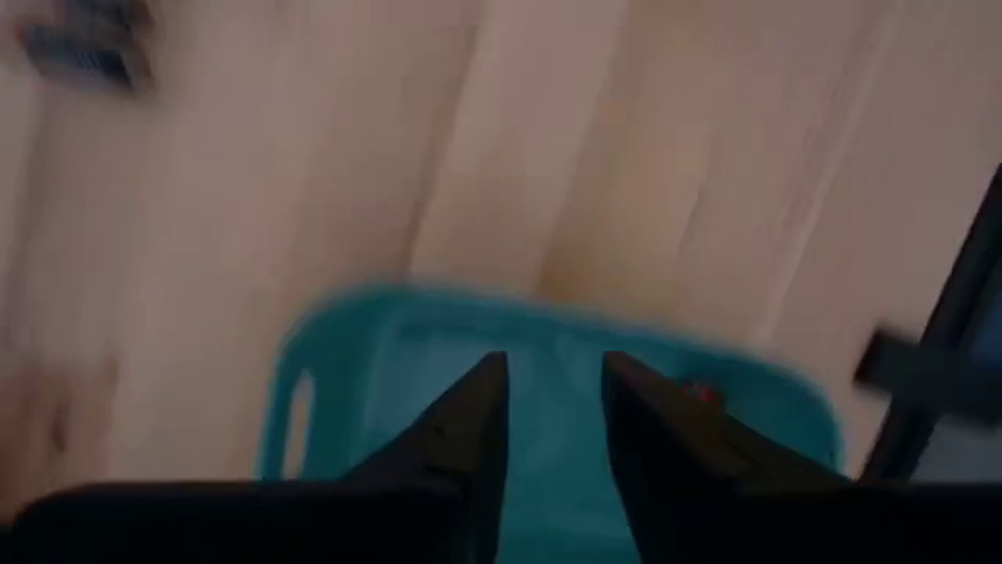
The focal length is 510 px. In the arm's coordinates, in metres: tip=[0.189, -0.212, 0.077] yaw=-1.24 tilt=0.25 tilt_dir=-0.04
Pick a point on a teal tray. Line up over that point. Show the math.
Teal tray: at (392, 376)
Spot straight below the gripper: (514, 314)
Error right in the image ≈ -0.045 m
Error up in the image ≈ -0.025 m
Image right, in the arm's axes = (cos(yaw), sin(yaw)) = (cos(-1.24), sin(-1.24)) = (0.325, -0.946)
Image up, in the arm's axes = (-sin(yaw), cos(yaw)) = (0.946, 0.325)
Move = error right × image right + error up × image up = -0.045 × (0.325, -0.946) + (-0.025) × (0.946, 0.325) = (-0.038, 0.034) m
New position = tip + move = (0.189, -0.212) + (-0.038, 0.034) = (0.151, -0.178) m
Length of the move = √((-0.038)² + 0.034²) = 0.051 m
Lined up before the move (within 0.02 m)? 0.051 ≥ 0.02, so no
